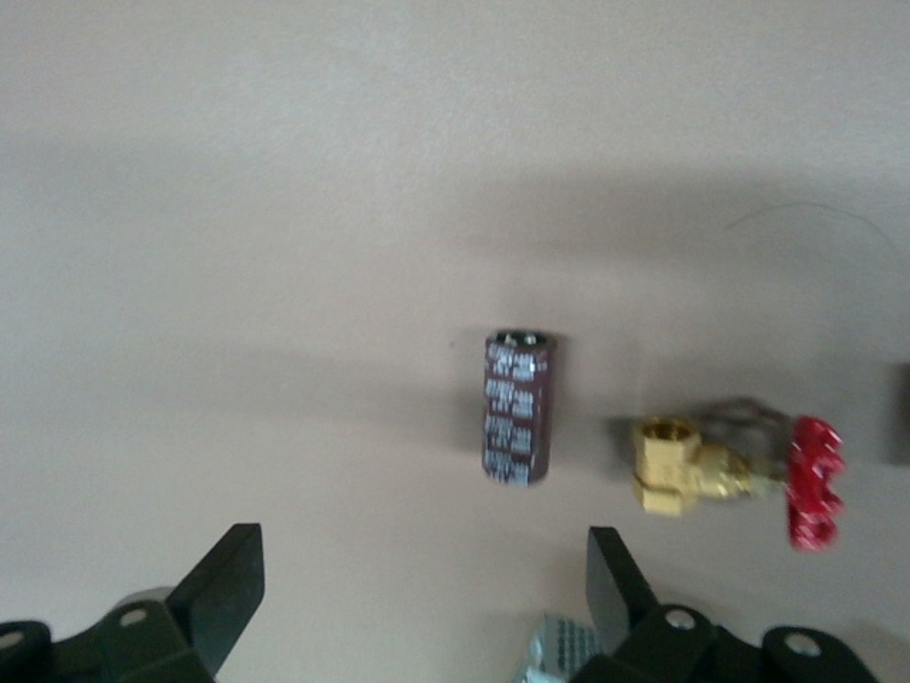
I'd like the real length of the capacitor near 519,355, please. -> 64 millimetres.
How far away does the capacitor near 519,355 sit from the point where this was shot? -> 214 millimetres.
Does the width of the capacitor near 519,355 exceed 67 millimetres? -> No.
